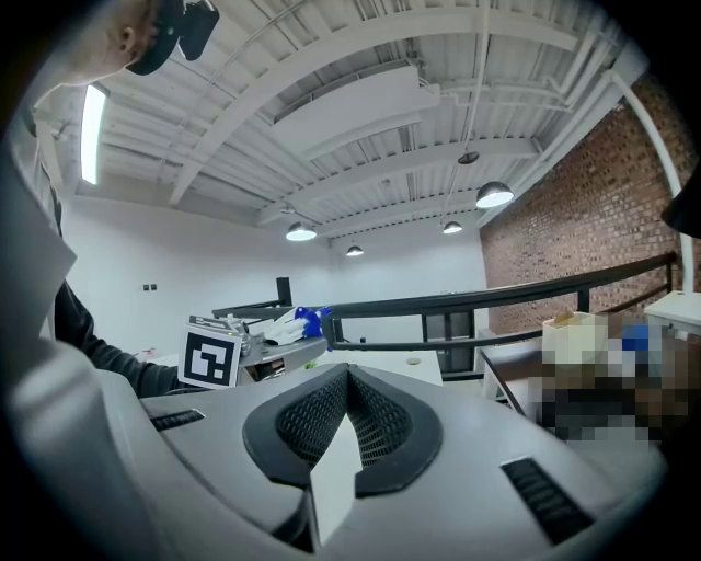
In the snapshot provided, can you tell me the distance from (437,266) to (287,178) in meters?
4.925

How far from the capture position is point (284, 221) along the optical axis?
4.151 metres

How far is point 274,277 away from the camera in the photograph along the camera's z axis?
12.321 ft

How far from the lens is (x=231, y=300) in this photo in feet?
9.203

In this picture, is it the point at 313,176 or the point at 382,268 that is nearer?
the point at 313,176

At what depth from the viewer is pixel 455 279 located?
16.234 feet

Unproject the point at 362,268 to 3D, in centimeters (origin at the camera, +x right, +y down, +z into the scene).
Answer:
(38.0, -33.1, 585.8)

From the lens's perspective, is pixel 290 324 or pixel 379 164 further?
pixel 379 164

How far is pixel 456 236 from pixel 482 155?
132.95 inches

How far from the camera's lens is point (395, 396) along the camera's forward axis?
0.072 meters

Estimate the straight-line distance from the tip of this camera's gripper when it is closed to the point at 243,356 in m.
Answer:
0.154

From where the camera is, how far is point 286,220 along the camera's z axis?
4187 millimetres

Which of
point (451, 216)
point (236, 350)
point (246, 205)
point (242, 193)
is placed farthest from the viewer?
point (451, 216)

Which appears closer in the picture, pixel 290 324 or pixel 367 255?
pixel 290 324

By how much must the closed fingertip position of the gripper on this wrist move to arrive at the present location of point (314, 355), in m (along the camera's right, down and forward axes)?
(-0.045, 0.057, 0.114)

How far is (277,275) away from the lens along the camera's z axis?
3.856 metres

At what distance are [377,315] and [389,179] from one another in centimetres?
313.8

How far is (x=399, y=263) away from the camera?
547.8 cm

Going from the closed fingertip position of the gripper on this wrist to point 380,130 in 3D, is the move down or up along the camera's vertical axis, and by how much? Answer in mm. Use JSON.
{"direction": "up", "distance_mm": 1737}

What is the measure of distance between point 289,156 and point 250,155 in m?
0.590

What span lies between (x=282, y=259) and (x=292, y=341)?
13.662ft

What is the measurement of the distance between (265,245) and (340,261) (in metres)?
2.951

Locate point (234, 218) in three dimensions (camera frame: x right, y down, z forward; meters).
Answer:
(-2.461, -1.264, 2.971)

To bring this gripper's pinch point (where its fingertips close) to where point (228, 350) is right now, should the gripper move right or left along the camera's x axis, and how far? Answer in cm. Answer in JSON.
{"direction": "left", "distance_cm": 13.2}

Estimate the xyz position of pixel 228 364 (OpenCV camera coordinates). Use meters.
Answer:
(-0.140, 0.098, 0.151)

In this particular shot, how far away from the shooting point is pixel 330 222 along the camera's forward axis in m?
4.841

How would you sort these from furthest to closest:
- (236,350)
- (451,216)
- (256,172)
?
1. (451,216)
2. (256,172)
3. (236,350)
